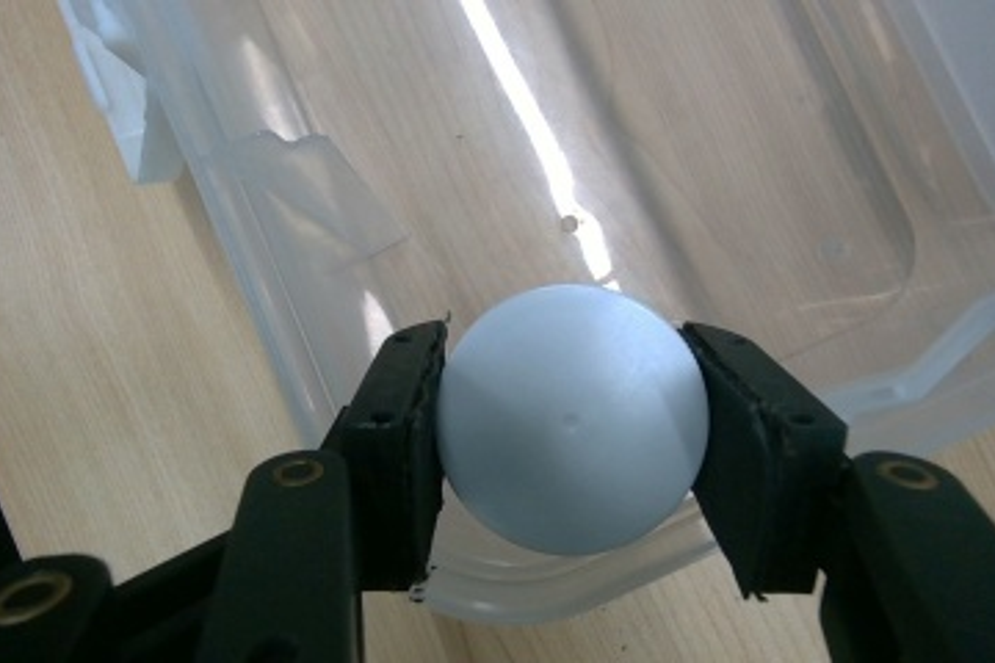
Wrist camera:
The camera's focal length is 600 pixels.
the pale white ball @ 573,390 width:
3.9 centimeters.
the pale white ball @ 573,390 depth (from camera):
8.3 centimeters.
